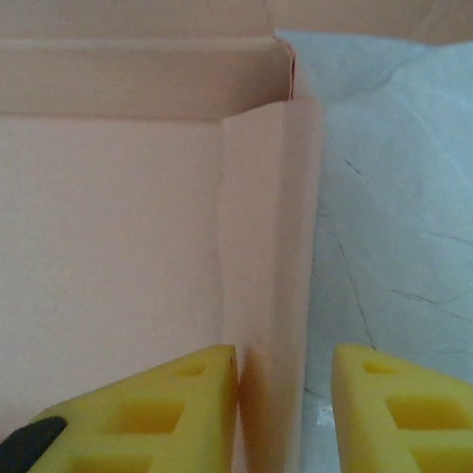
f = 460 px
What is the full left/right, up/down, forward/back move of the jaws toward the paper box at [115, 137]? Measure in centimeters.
4.7 cm to the left, 3.1 cm up and 5.3 cm forward to get there.
